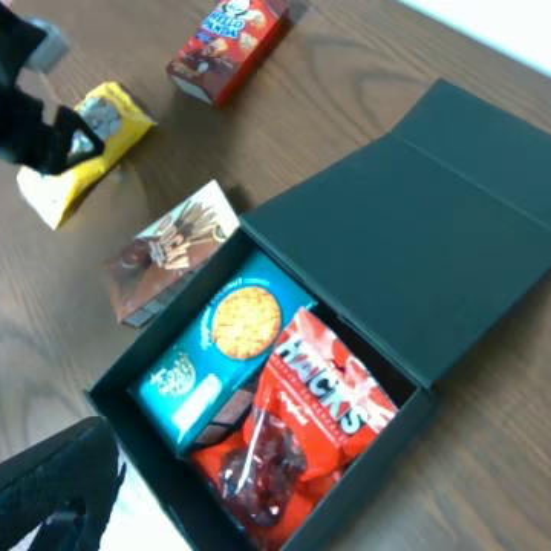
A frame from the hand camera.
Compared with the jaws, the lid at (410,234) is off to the right.
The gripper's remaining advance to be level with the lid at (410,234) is 301 millimeters.
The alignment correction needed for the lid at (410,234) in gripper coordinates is 46 millimeters right and 66 millimeters down.
